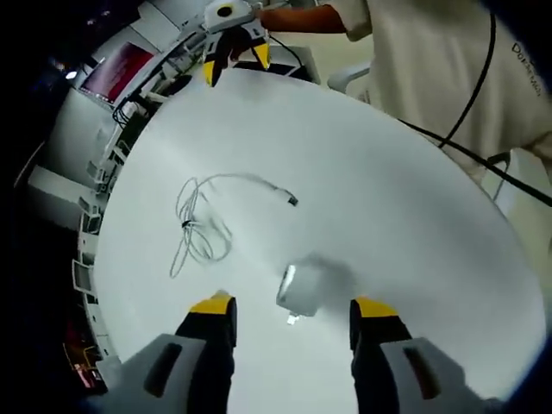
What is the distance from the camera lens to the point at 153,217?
0.28 m

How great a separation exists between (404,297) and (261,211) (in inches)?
6.79

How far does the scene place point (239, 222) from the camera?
0.674ft

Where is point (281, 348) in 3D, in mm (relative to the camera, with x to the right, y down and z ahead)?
(-8, 145, 155)

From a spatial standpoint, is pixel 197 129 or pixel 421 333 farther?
pixel 197 129

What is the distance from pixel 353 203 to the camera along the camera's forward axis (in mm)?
166

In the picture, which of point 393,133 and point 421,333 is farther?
point 393,133

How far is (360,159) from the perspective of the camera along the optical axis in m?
0.17

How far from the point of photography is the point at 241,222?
0.20 m

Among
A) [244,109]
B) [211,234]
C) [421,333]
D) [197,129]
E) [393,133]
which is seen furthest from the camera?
[197,129]

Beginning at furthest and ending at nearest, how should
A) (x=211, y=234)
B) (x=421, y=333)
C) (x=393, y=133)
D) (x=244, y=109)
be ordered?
(x=244, y=109) > (x=211, y=234) > (x=393, y=133) > (x=421, y=333)

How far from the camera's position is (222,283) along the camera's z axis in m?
0.20

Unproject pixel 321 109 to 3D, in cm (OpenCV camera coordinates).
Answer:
(4.1, -13.0, 20.2)

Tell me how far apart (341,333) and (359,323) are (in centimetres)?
9.0

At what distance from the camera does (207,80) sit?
192 mm

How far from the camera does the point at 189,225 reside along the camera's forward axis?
0.20 metres

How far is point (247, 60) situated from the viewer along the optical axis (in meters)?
0.48

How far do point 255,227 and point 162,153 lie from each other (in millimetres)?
318

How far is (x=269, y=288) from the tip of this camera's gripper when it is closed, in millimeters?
61

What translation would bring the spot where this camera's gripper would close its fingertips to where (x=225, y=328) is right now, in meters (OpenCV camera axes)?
(-0.028, 0.005, -0.053)

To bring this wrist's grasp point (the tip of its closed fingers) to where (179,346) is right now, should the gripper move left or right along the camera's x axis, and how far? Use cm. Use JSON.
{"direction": "left", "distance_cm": 4.2}

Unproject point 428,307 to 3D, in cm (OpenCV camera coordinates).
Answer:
(13.2, 9.0, 11.7)

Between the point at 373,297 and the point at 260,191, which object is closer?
the point at 373,297

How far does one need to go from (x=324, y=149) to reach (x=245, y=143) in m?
0.11

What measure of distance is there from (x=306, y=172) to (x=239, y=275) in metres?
0.14

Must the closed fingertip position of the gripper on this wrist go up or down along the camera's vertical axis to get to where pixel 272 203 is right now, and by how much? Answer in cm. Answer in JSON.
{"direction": "up", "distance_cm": 6.1}

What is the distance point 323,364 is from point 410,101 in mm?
393
